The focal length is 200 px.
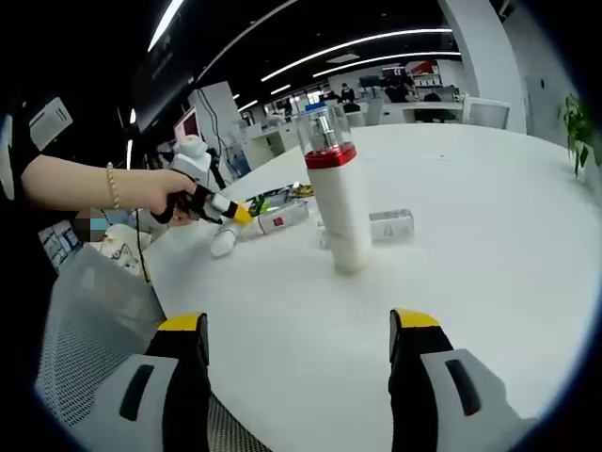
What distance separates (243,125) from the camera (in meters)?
3.86

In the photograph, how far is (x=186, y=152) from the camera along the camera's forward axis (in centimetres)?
27.7

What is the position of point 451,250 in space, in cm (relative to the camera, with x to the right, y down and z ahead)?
(17.6, 2.7, 17.7)

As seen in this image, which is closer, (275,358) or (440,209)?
(275,358)

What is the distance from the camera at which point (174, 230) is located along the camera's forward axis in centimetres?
55.7

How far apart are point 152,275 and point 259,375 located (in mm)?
370

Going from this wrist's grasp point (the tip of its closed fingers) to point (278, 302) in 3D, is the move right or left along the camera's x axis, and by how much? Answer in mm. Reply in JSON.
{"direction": "left", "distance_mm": 33}

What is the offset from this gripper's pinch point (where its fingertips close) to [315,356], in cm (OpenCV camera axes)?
(0.3, 5.5, 1.6)

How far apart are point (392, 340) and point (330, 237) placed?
0.425ft

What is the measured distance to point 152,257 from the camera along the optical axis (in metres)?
0.44

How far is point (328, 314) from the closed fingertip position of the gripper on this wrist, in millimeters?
60

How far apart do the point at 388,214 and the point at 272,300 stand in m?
0.17

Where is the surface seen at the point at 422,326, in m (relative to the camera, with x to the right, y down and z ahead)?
(0.060, 0.048, 0.074)

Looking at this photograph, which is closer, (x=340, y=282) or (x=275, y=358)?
(x=275, y=358)

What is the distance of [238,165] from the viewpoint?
160.21 inches

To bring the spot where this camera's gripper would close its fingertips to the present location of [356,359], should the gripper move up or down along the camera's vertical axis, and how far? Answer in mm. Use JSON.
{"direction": "down", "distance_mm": 52}

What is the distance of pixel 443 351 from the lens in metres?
0.05

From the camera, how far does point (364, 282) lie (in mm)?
194

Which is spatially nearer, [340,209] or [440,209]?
[340,209]

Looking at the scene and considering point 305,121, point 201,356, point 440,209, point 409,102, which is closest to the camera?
point 201,356

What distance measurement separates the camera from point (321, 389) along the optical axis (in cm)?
11.6

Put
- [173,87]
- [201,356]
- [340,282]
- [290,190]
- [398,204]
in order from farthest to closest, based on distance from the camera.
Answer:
[173,87]
[290,190]
[398,204]
[340,282]
[201,356]

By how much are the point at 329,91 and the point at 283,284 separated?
20.135ft

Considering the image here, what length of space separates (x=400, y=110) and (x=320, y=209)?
233.7 cm

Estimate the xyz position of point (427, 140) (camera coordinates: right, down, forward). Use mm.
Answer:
(426, -283, 510)

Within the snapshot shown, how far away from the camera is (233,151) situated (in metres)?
4.00

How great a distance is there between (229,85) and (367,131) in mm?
4979
